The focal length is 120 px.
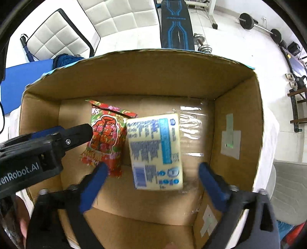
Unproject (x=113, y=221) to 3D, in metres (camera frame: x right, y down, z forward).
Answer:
(-0.075, 0.173, 0.162)

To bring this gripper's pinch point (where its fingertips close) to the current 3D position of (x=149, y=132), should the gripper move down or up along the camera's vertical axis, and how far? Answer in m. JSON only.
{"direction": "up", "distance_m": 0.033}

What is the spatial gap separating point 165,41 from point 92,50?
0.58m

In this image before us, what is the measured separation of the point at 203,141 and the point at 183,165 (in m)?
0.05

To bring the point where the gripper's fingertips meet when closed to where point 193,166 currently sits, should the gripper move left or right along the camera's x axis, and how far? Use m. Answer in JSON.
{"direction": "right", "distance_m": 0.059}

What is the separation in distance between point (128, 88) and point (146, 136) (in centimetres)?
7.1

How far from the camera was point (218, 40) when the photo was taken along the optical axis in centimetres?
81.3

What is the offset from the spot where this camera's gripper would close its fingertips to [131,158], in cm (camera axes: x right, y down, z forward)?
(-2.6, -0.2, 0.4)

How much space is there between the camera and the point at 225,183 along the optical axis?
0.233ft

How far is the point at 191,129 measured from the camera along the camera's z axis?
0.17 meters

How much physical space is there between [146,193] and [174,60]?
0.19 meters

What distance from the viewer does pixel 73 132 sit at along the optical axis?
0.09m

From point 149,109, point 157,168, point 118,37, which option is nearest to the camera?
point 157,168

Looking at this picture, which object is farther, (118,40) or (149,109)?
(118,40)

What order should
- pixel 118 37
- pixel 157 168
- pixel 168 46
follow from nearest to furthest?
pixel 157 168 < pixel 118 37 < pixel 168 46

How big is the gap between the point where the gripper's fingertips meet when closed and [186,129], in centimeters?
7.0

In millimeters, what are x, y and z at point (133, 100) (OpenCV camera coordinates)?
(-30, -44, 176)

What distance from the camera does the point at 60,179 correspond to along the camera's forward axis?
0.654 ft

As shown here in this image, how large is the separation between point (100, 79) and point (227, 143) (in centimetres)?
16.4

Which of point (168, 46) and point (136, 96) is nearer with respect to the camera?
point (136, 96)

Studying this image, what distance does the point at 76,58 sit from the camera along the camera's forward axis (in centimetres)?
50.7

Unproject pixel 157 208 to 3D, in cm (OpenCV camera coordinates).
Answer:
(0.8, 13.6, 17.1)

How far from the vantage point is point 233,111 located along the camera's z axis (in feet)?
0.34

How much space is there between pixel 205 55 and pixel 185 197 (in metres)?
0.19

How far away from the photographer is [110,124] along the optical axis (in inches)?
6.20

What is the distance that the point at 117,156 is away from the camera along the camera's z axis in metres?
0.16

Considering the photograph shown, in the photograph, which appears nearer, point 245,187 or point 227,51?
point 245,187
